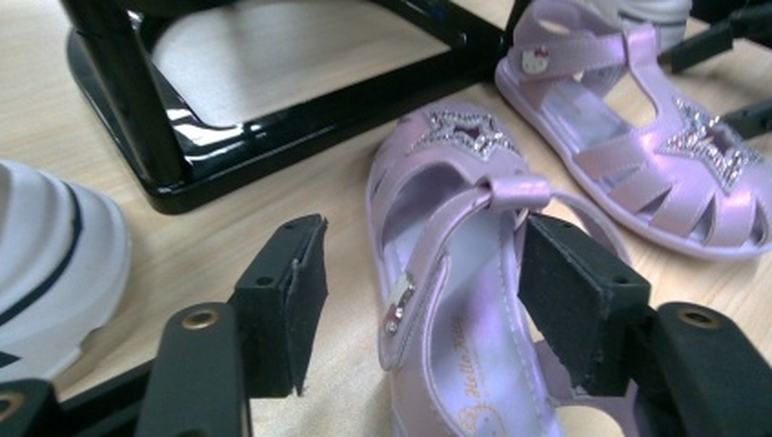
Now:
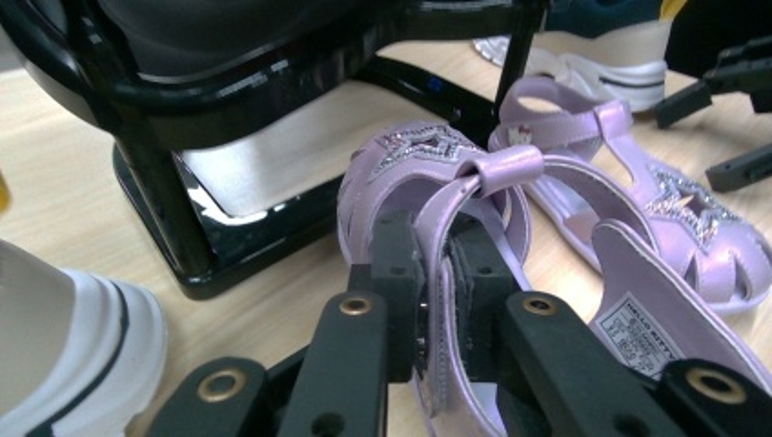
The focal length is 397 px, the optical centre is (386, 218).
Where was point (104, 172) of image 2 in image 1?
[57, 68]
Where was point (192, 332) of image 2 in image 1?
[161, 247]
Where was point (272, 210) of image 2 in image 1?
[254, 124]
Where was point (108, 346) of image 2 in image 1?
[56, 250]
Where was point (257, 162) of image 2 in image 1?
[238, 73]
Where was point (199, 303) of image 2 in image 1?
[169, 217]
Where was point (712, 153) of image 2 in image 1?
[725, 103]
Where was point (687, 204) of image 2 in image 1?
[712, 142]
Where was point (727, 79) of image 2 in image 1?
[753, 21]
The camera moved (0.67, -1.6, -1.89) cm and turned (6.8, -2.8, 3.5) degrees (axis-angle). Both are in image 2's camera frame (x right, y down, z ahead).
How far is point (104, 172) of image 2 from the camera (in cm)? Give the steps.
Same point in image 1: (57, 68)
Lens distortion: small
Without the rotation = (57, 68) rotated by (-6.8, 2.8, -3.5) degrees = (92, 142)
Disparity in y = 142 - 172 = -30 px
Pixels from centre = 142 - 218 = -76 px
Depth = (focal length * move down - pixels from centre * move ahead) / disparity = (397 * (-1.6) - (-76) * (-1.89)) / (-30) = (-635.2 - 143.64) / (-30) = -778.84 / (-30) = 26.0 cm
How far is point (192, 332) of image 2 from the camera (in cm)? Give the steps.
Same point in image 1: (161, 247)
Lens distortion: small
Without the rotation = (161, 247) rotated by (-6.8, 2.8, -3.5) degrees = (186, 307)
Disparity in y = 307 - 332 = -25 px
Pixels from centre = 307 - 218 = 89 px
Depth = (focal length * move down - pixels from centre * move ahead) / disparity = (397 * (-1.6) - 89 * (-1.89)) / (-25) = (-635.2 - (-168.21)) / (-25) = -466.99 / (-25) = 18.7 cm
